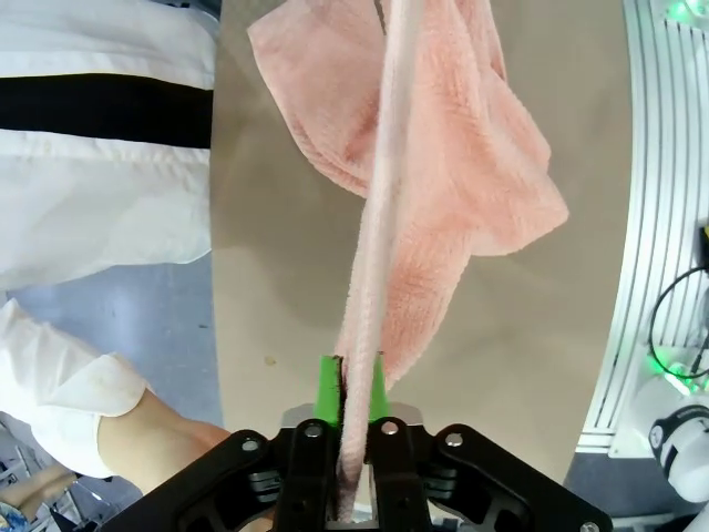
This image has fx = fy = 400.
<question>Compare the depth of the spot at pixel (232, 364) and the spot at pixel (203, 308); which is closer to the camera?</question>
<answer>The spot at pixel (232, 364).</answer>
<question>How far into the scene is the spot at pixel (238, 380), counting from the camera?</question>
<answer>642 millimetres.</answer>
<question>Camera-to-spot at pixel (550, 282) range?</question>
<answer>480 millimetres.</answer>
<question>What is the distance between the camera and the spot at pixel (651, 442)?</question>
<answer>494 millimetres.</answer>
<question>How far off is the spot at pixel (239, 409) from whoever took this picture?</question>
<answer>655 millimetres.</answer>
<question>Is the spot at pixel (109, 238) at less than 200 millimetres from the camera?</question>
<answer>No.</answer>
